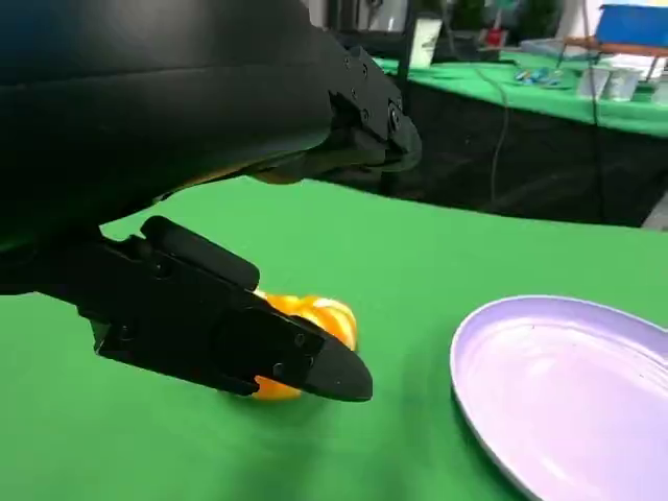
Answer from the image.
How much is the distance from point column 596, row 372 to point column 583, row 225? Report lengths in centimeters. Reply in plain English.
I get 28.1 cm.
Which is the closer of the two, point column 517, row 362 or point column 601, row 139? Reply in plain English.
That would be point column 517, row 362.
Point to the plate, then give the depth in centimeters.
column 563, row 387, 27.9 cm
